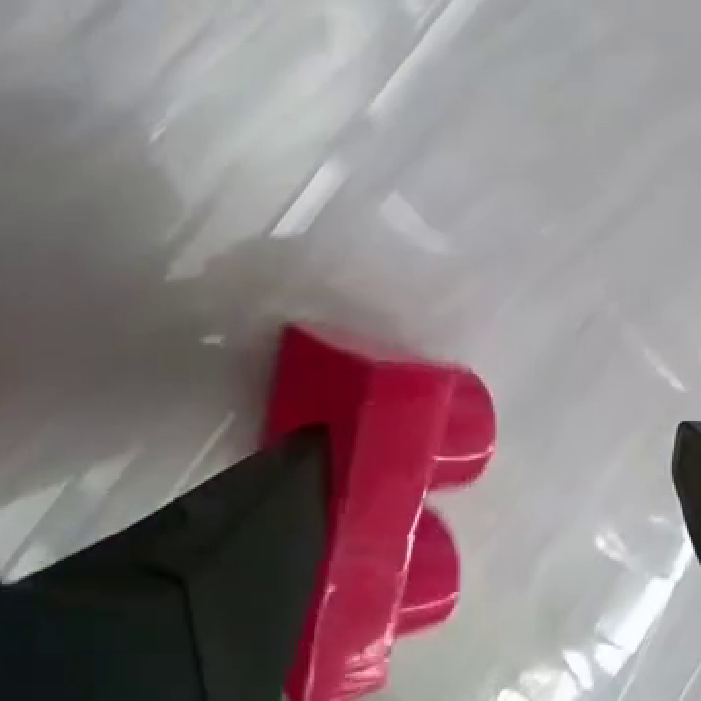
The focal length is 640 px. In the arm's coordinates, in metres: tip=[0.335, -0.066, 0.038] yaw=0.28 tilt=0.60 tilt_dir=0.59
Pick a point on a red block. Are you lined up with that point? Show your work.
Red block: pixel (378, 485)
Where the gripper would land, going straight down: (450, 437)
Error right in the image ≈ -0.017 m
Error up in the image ≈ -0.005 m
Image right, in the arm's axes = (cos(yaw), sin(yaw)) = (cos(0.28), sin(0.28)) = (0.961, 0.276)
Image up, in the arm's axes = (-sin(yaw), cos(yaw)) = (-0.276, 0.961)
Move = error right × image right + error up × image up = -0.017 × (0.961, 0.276) + (-0.005) × (-0.276, 0.961) = (-0.015, -0.009) m
Goal = tip + move = (0.335, -0.066) + (-0.015, -0.009) = (0.320, -0.075) m
Distance to move = √((-0.015)² + (-0.009)²) = 0.017 m
Lined up (within 0.02 m)? 0.017 < 0.02, so yes
